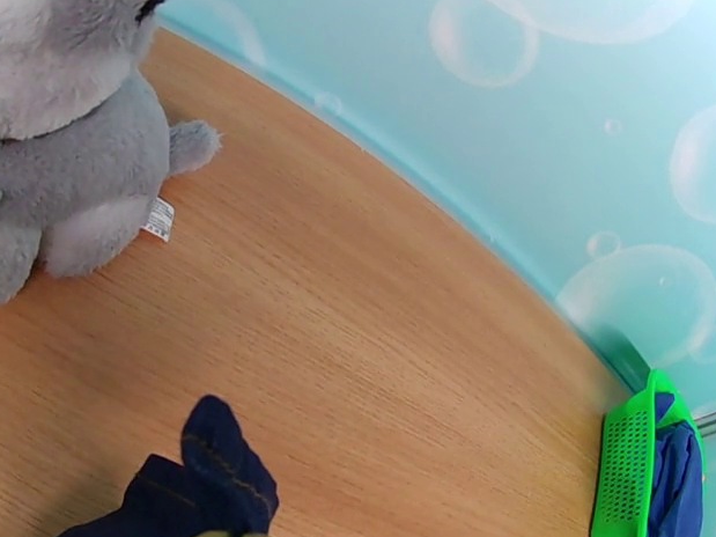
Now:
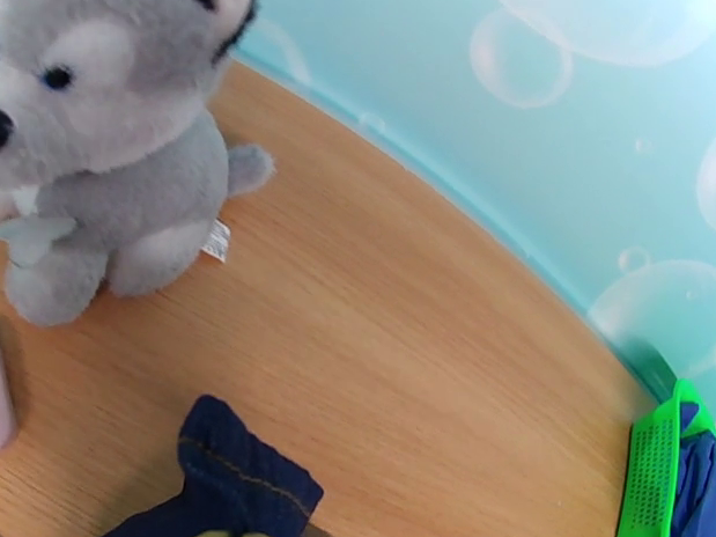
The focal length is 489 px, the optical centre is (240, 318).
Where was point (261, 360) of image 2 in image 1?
[206, 343]
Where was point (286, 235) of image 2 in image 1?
[233, 214]
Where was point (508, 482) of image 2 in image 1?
[474, 471]
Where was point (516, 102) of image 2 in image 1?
[479, 81]
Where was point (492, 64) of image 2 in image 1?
[453, 41]
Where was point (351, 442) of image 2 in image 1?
[302, 430]
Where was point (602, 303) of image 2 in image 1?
[570, 289]
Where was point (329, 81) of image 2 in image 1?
[284, 61]
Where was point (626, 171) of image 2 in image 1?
[595, 153]
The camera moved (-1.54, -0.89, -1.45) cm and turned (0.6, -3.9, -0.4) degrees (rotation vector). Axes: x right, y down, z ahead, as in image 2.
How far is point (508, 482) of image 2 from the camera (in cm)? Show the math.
Match in image 1: (474, 471)
Lens distortion: too large to triangulate
Depth ~ 36.2 cm
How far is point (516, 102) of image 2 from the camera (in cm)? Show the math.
Match in image 1: (479, 81)
Lens distortion: too large to triangulate
Depth ~ 36.3 cm
